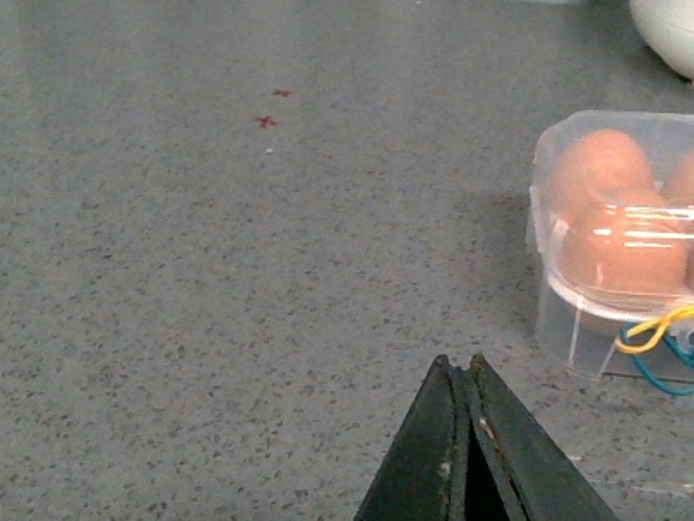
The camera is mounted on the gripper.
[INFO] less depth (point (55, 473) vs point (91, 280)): Point (55, 473).
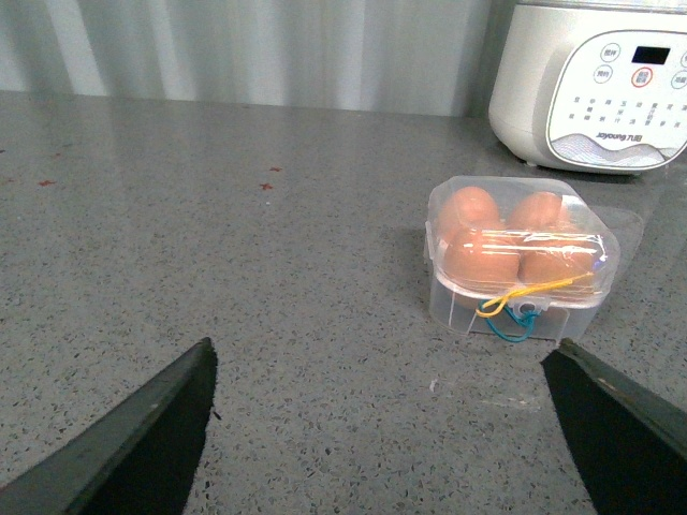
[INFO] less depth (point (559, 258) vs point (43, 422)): Point (43, 422).
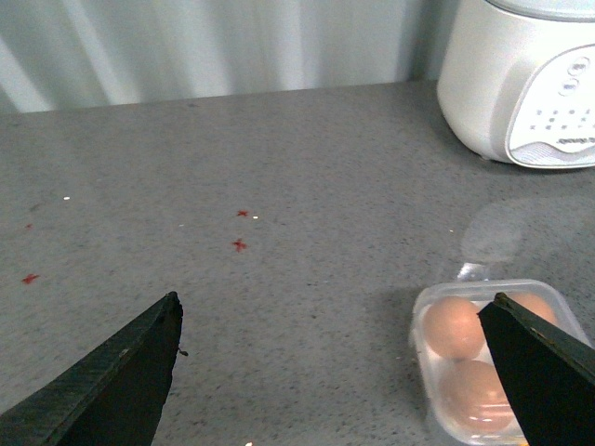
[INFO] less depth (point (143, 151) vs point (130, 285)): Point (130, 285).
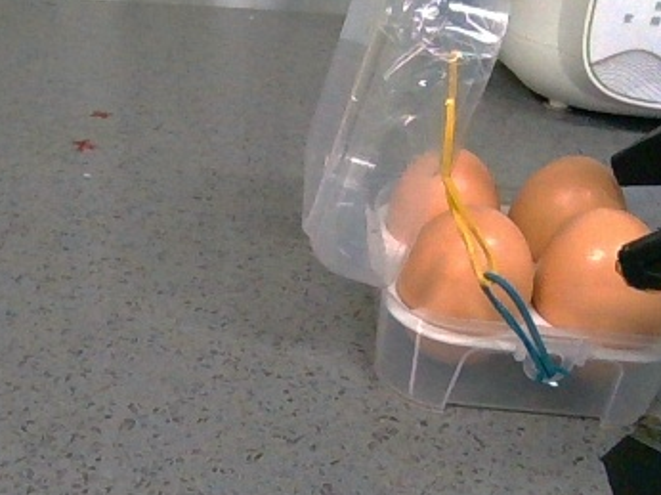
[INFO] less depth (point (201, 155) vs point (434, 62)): Point (434, 62).
